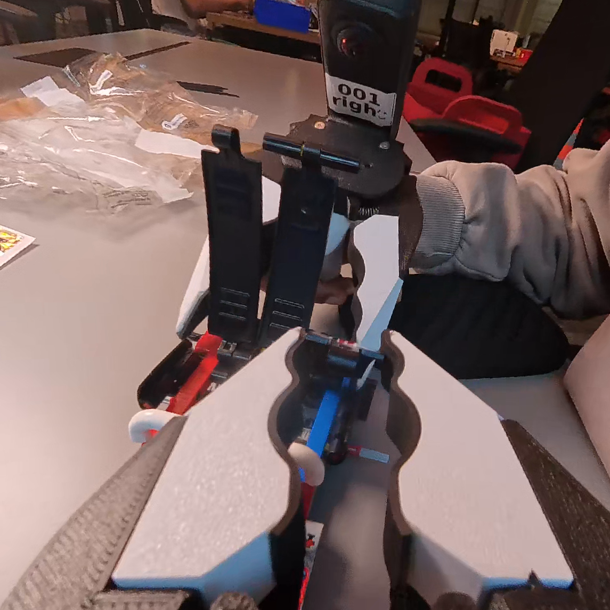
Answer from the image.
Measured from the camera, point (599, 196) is 14 in away.
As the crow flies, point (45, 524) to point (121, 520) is 6 in.
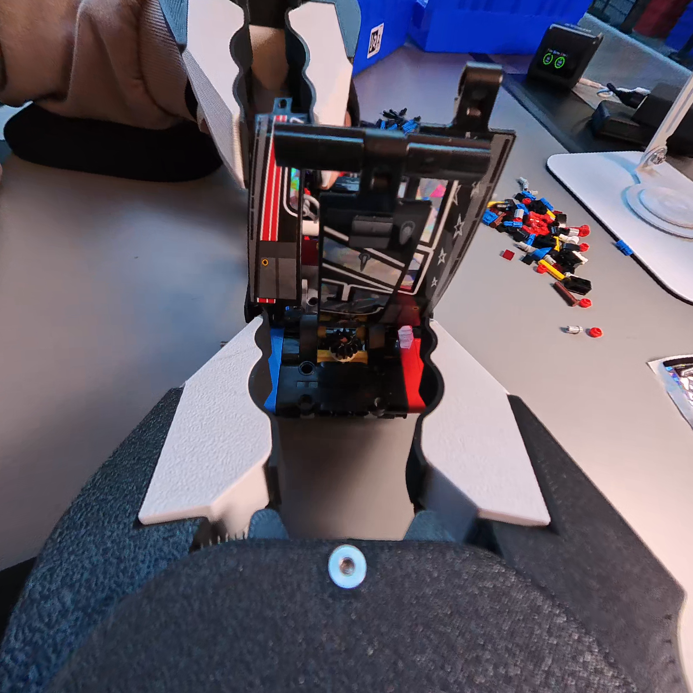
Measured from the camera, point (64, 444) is 6 in away.
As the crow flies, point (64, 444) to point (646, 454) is 13 in.
